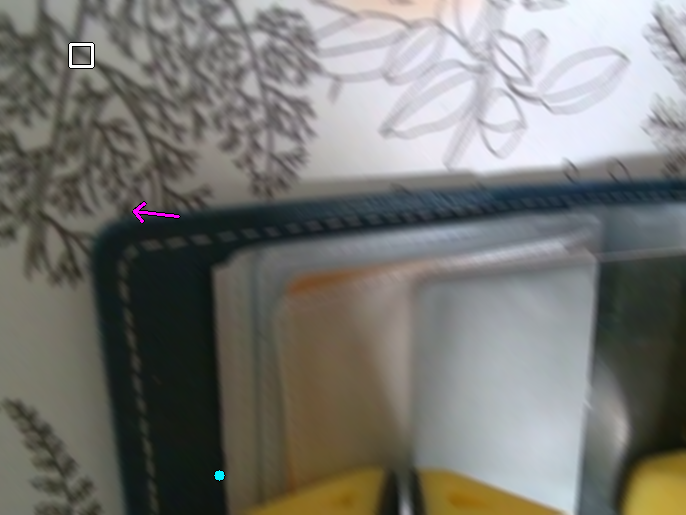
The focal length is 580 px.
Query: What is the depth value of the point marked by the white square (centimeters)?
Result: 6.5cm
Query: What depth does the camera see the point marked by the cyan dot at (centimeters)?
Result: 8.2cm
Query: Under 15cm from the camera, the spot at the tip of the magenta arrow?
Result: yes
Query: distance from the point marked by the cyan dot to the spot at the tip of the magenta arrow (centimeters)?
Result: 3.9cm
